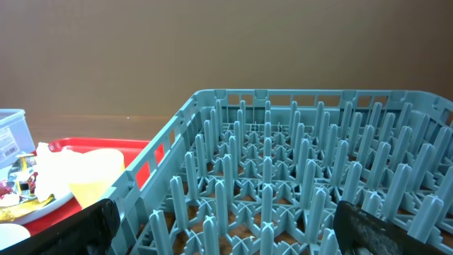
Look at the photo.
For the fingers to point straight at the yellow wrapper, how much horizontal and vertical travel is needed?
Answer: 284 millimetres to the left, 160 millimetres down
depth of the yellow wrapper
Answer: 305 millimetres
